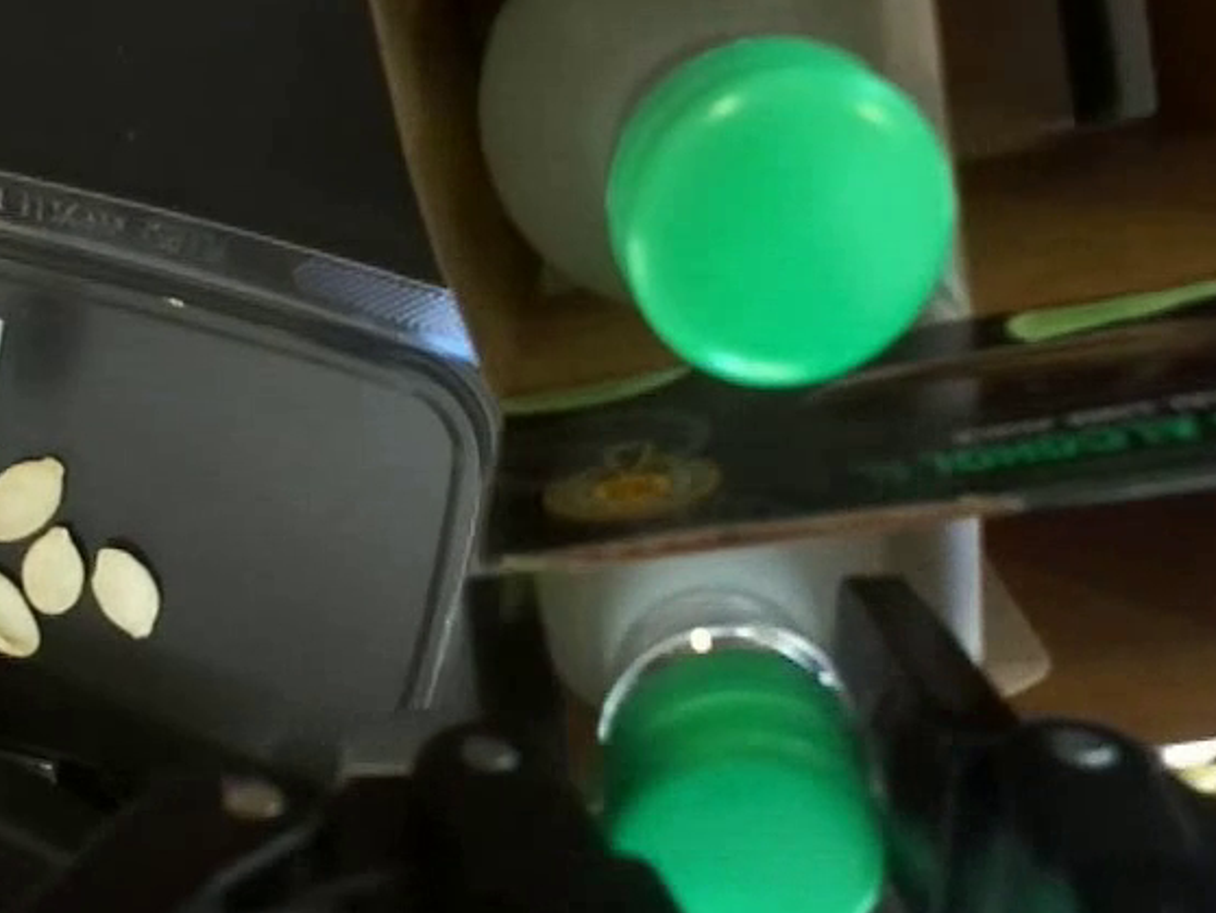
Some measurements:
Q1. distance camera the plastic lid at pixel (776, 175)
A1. 0.129 meters

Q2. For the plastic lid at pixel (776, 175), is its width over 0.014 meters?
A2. Yes

